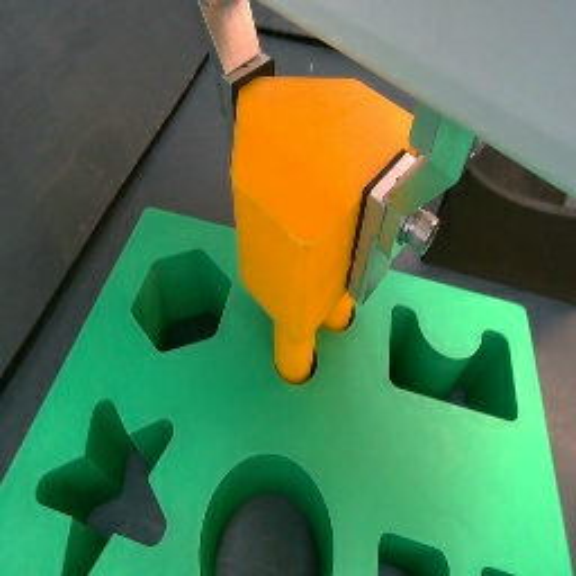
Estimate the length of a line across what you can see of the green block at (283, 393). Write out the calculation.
Actual span: about 23.5 cm
Endpoints: (50, 393), (538, 393)
Span in pixels = 538 - 50 = 488 px
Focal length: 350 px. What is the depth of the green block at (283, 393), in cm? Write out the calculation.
Depth = focal length * actual span / span in pixels = 350 * 23.5 / 488 = 16.9 cm
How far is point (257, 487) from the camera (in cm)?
18.1
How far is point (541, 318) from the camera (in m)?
0.254
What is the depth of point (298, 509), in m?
0.186
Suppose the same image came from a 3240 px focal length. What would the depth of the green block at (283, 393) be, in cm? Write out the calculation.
Depth = focal length * actual span / span in pixels = 3240 * 23.5 / 488 = 156.0 cm
